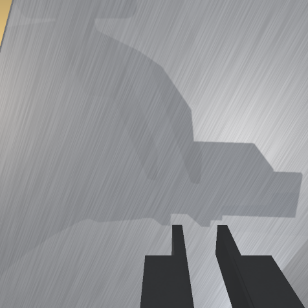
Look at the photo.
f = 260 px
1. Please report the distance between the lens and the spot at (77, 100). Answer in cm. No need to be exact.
13cm
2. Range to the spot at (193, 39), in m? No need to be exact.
0.12m
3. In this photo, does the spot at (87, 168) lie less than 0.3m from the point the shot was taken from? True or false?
true
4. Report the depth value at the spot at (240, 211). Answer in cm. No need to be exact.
14cm
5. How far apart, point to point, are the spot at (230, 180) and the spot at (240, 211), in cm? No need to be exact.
2cm
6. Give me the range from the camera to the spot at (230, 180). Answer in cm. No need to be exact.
13cm
